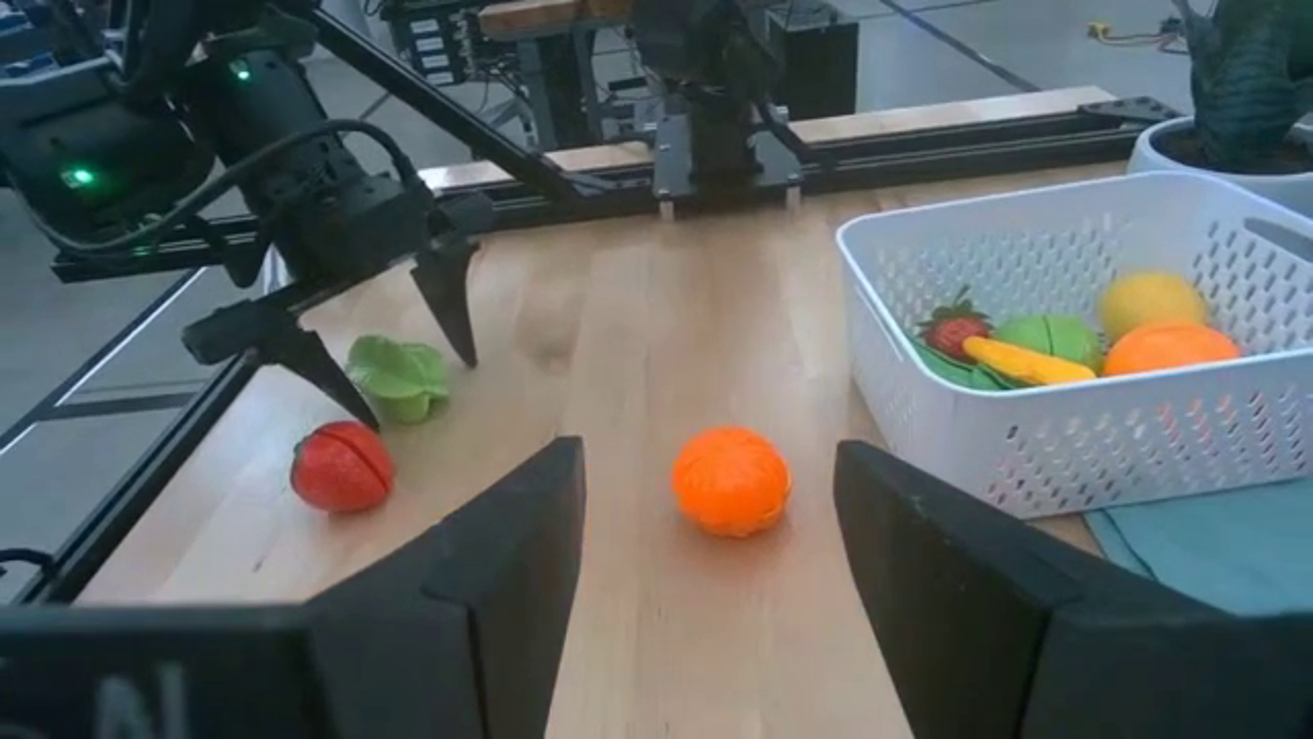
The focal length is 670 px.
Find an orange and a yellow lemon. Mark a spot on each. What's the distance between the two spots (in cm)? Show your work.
Orange: pixel (731, 471), depth: about 29.1 cm
Yellow lemon: pixel (1145, 296), depth: about 33.7 cm
Offset in the image plane: about 23.2 cm
Depth offset = 33.7 - 29.1 = 4.6 cm
Distance = sqrt(offset in the image plane^2 + depth offset^2) = sqrt(23.2^2 + 4.6^2) = 23.7 cm
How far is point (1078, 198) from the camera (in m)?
0.347
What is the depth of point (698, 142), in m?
0.563
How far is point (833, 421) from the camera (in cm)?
35.5
